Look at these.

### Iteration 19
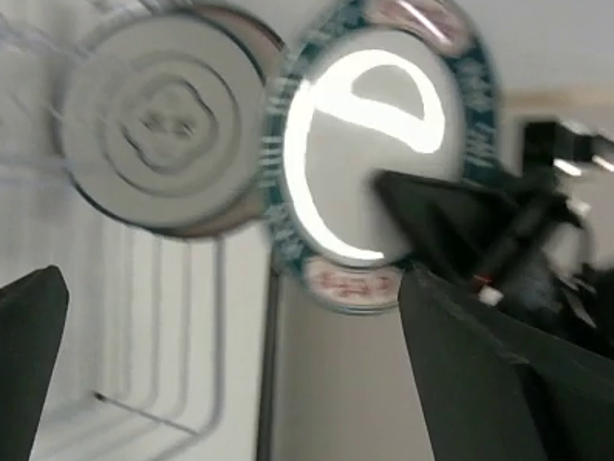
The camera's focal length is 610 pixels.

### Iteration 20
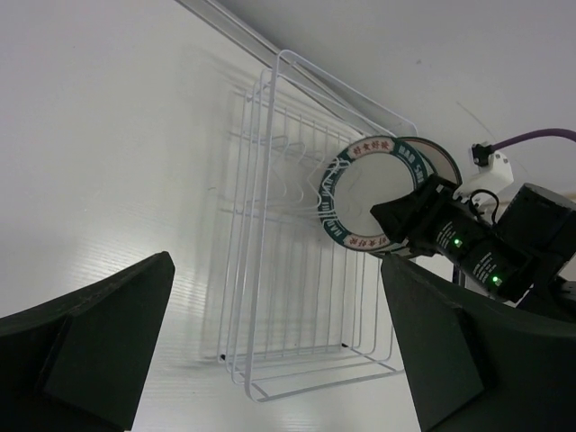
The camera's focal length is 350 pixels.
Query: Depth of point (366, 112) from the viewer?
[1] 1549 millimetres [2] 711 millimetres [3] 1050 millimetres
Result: [2]
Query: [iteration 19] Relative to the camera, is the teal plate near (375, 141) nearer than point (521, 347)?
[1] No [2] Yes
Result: [1]
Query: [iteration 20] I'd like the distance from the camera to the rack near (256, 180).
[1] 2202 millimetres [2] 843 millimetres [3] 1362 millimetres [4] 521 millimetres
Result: [4]
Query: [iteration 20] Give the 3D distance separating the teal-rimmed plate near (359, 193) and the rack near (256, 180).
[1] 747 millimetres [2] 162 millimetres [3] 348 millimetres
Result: [2]
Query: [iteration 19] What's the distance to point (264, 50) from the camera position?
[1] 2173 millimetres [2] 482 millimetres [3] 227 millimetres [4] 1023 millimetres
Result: [2]
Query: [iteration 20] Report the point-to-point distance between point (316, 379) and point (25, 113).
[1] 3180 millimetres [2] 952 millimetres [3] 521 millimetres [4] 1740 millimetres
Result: [3]
